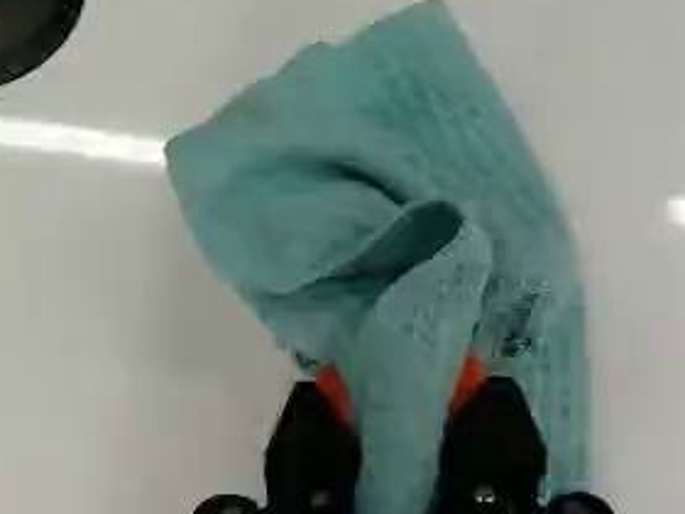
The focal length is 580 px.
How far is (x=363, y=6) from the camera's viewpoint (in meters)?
0.244

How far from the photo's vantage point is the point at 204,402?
0.213 meters

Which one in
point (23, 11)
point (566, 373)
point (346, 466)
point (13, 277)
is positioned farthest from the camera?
point (23, 11)

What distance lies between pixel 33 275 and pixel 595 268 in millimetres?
211

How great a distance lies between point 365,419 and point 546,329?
0.082 m

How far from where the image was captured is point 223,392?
0.213 meters

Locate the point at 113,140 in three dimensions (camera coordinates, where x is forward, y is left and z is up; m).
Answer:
(0.240, 0.090, 0.046)

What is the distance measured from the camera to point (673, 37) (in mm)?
229

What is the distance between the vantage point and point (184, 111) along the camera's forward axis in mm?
240

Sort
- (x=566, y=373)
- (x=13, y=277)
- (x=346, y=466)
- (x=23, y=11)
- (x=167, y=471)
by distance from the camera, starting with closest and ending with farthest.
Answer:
(x=346, y=466) → (x=566, y=373) → (x=167, y=471) → (x=13, y=277) → (x=23, y=11)

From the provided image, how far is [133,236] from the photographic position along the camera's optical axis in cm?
23.0

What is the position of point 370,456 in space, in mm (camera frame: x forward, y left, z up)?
(123, -6, -42)

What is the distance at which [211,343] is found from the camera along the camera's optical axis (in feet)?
0.714

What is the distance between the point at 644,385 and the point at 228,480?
151 mm

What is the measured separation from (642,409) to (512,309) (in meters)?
0.069

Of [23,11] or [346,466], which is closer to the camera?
[346,466]

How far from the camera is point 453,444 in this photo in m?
0.122

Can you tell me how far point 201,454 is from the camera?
208mm

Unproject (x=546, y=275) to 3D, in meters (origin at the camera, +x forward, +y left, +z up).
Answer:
(0.184, -0.066, -0.006)

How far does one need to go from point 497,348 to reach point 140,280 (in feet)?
0.440

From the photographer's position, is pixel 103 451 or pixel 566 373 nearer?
pixel 566 373

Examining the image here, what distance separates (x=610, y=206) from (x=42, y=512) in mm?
230

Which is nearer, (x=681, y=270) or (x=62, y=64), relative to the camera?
(x=681, y=270)
